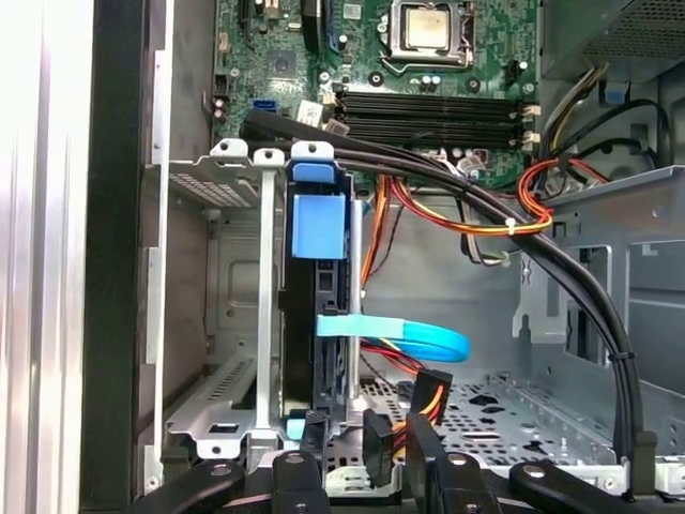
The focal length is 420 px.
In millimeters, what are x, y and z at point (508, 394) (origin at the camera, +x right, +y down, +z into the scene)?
(113, 90, 288)

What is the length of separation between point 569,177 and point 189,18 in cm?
26.7

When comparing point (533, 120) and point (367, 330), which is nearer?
point (367, 330)

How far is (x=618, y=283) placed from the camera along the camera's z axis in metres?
0.230

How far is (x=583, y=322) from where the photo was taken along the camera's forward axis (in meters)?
0.330

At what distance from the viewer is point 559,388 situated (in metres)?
0.288

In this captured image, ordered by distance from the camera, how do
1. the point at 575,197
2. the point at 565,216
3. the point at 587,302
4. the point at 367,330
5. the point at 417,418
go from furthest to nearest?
the point at 565,216, the point at 575,197, the point at 587,302, the point at 367,330, the point at 417,418

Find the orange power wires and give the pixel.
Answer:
(471, 228)

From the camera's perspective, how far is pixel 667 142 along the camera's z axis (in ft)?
1.074

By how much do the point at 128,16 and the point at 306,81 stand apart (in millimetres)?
174

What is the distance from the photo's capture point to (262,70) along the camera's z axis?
12.32 inches

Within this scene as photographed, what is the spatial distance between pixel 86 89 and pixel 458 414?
0.253m

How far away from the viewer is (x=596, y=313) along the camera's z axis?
214 millimetres

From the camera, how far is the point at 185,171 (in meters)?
0.188

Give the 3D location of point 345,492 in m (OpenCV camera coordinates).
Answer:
(0.001, 0.089, 0.162)

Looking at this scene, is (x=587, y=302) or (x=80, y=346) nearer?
(x=80, y=346)

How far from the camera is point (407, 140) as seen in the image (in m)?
0.312

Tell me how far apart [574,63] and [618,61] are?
0.029m
